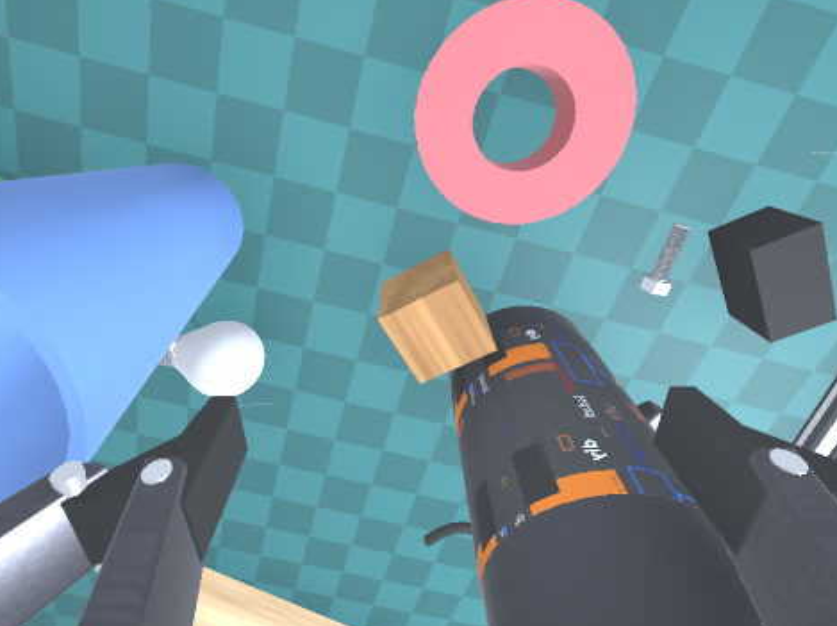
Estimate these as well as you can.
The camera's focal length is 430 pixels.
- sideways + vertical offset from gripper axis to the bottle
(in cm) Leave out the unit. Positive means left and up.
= -3.0, -1.9
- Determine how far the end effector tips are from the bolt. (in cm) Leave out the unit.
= 12.1
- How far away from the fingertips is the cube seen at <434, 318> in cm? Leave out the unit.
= 5.7
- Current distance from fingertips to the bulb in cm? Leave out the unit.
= 10.4
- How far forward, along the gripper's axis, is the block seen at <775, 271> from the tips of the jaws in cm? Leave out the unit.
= 6.3
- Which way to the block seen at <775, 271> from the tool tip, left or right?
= right
